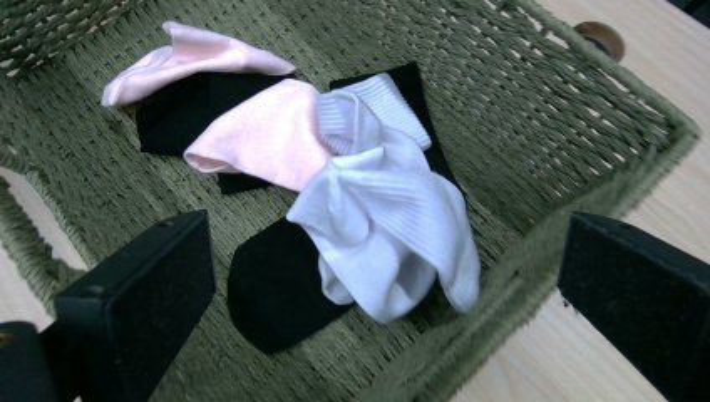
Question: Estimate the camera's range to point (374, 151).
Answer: 22.6 cm

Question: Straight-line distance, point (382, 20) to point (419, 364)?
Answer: 24.3 cm

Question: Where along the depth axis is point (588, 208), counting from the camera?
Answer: 18.5 cm

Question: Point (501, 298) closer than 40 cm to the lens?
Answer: Yep

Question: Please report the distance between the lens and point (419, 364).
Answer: 19.3 cm

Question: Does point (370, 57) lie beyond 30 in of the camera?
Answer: Nope

